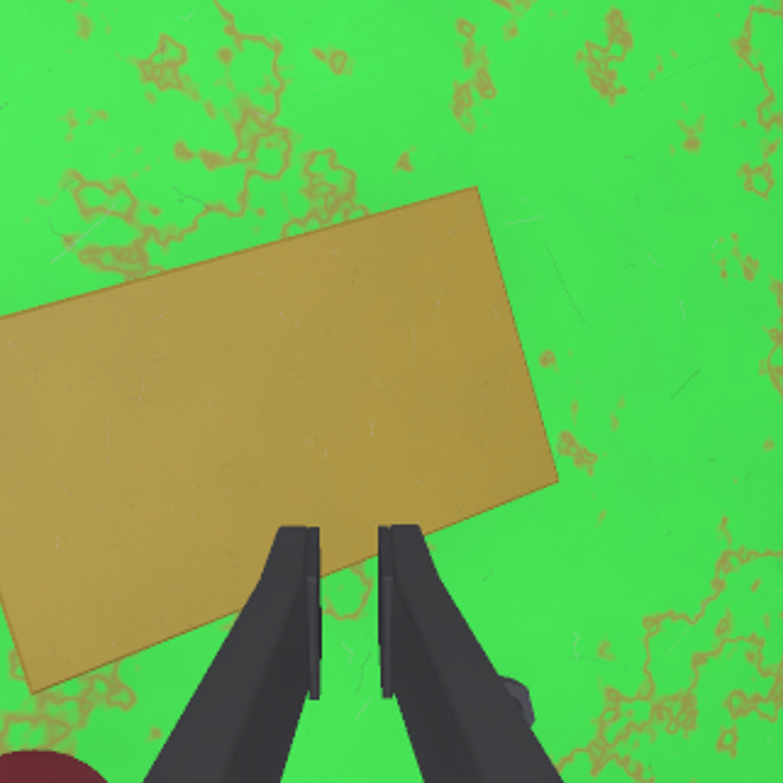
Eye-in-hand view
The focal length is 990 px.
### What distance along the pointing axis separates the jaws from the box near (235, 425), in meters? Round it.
Roughly 0.04 meters.

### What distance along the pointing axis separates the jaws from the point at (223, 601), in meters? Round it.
Roughly 0.02 meters.

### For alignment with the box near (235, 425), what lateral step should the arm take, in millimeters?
About 24 millimeters to the left, I think.

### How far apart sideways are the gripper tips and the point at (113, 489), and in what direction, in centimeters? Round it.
I'd say 5 centimeters to the left.

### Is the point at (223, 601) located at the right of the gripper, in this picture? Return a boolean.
False

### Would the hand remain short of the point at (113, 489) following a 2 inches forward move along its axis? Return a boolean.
False

